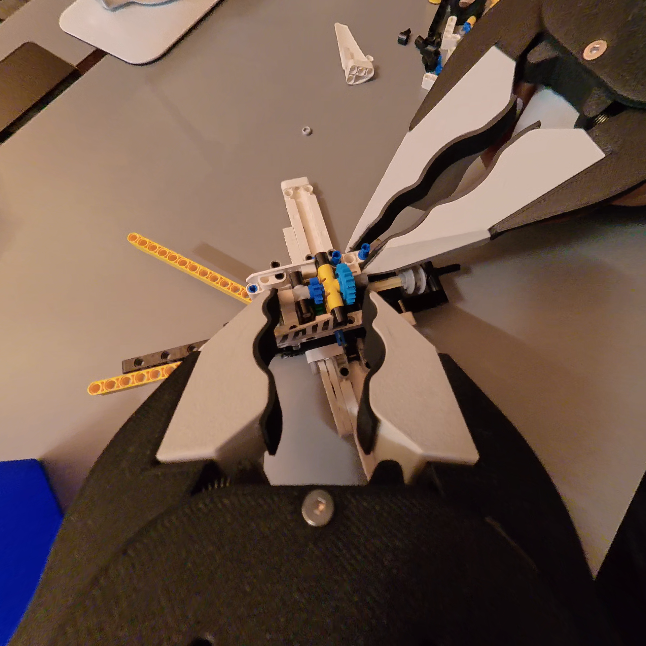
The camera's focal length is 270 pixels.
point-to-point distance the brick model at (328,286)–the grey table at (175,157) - 22.3 cm
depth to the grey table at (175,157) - 25.0 cm
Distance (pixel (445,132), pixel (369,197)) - 10.1 cm
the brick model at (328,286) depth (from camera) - 13.9 cm
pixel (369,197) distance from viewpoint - 21.9 cm
